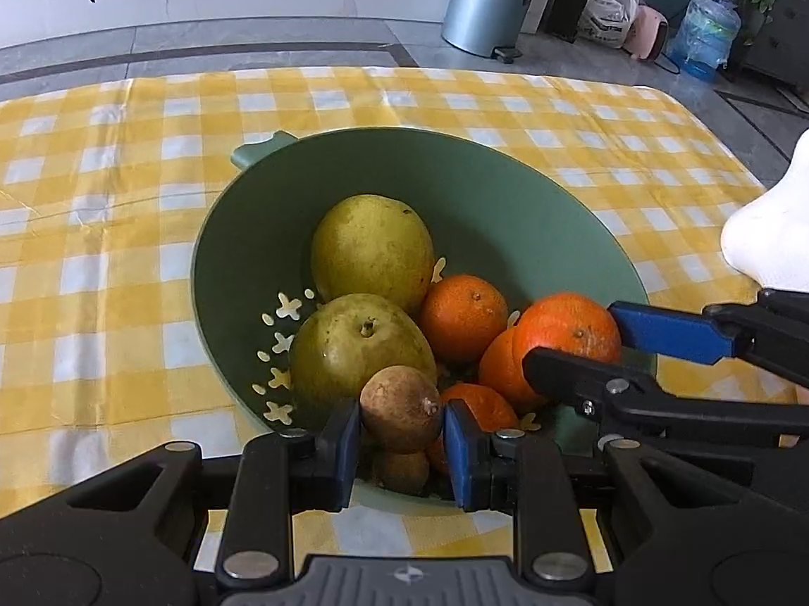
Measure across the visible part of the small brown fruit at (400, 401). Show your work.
Physical size ≈ 2.5 cm
Endpoints: (400, 365), (400, 452)
Size in the image = 452 - 365 = 87 px
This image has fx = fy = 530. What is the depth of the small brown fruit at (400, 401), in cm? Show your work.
Depth = focal length × physical size / size in the image = 530 × 2.5 / 87 = 15.2 cm
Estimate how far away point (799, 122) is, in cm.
229.1
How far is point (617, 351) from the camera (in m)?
0.188
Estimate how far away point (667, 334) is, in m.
0.180
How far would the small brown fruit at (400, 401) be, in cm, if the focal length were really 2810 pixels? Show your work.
Depth = focal length × physical size / size in the image = 2810 × 2.5 / 87 = 80.7 cm
